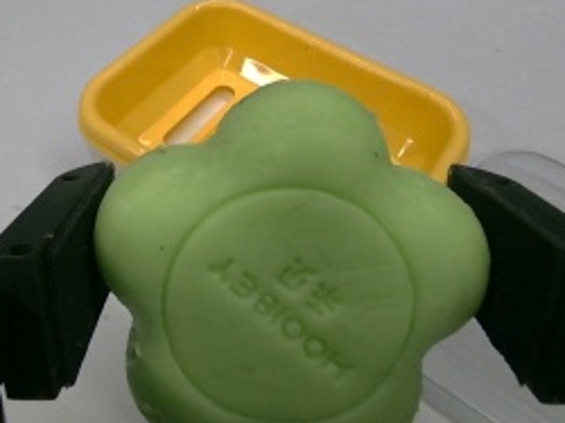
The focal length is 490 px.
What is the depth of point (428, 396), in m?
0.16
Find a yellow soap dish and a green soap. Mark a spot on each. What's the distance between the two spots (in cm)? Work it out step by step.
Yellow soap dish: at (224, 48), depth ≈ 22.4 cm
Green soap: at (294, 259), depth ≈ 6.8 cm
Gap in the image plane ≈ 7.2 cm
Depth gap = 22.4 − 6.8 = 15.6 cm
Straight-line distance = √(gap in the image plane² + depth gap²) = √(7.2² + 15.6²) = 17.2 cm
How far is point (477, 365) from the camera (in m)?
0.16
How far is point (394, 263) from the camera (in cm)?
6.8
